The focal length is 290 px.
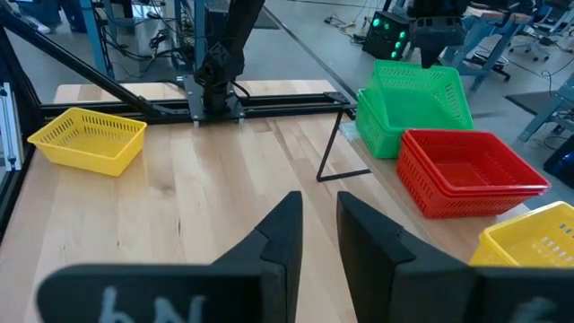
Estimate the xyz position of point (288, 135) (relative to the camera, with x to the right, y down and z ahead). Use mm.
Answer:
(7, -57, 707)

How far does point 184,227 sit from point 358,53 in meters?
3.73

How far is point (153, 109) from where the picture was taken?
24.79 inches

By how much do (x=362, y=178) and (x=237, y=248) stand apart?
0.60 metres

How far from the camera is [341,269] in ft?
1.51

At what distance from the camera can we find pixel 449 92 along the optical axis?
479mm

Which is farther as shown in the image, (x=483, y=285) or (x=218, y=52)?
(x=218, y=52)

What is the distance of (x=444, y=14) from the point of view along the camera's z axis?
354 millimetres

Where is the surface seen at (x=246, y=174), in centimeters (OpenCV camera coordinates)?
(-7.9, 3.1, 58.4)

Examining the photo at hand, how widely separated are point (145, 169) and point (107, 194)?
0.265 ft

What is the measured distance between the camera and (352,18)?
15.257ft

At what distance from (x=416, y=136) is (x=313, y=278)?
0.26m

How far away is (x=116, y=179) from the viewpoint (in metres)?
0.51

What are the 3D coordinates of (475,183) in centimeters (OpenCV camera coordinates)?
(28.5, 3.6, 43.0)

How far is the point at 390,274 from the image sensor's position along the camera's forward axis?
0.06m

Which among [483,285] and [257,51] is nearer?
[483,285]

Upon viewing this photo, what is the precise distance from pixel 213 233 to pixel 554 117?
3153 millimetres

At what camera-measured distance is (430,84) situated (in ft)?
1.63

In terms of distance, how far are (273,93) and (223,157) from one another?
0.979 ft

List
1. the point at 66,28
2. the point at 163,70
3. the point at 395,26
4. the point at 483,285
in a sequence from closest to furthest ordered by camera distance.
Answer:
the point at 483,285, the point at 163,70, the point at 66,28, the point at 395,26

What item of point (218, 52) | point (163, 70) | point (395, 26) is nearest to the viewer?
point (218, 52)

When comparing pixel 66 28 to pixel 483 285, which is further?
pixel 66 28

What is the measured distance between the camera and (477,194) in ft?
1.10
